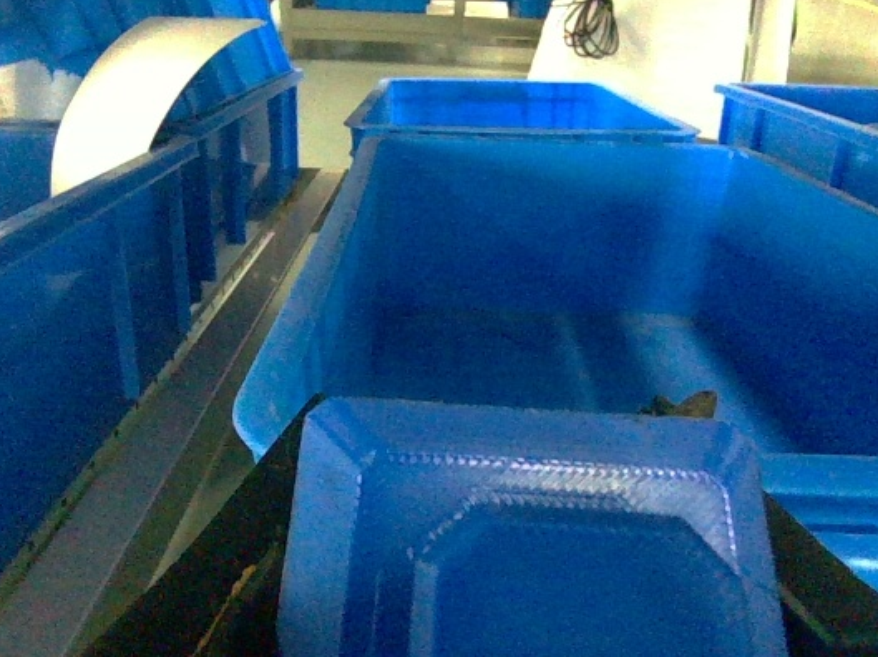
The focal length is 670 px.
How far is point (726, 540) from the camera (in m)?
0.061
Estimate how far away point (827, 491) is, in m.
0.164
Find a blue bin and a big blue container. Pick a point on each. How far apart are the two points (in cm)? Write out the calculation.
Blue bin: pixel (581, 110), depth ≈ 98.9 cm
Big blue container: pixel (442, 516), depth ≈ 5.9 cm
Difference in the image plane ≈ 34.1 cm
Depth difference = 98.9 − 5.9 = 93.0 cm
Straight-line distance = √(difference in the image plane² + depth difference²) = √(34.1² + 93.0²) = 99.1 cm
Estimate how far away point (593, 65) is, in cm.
132.3
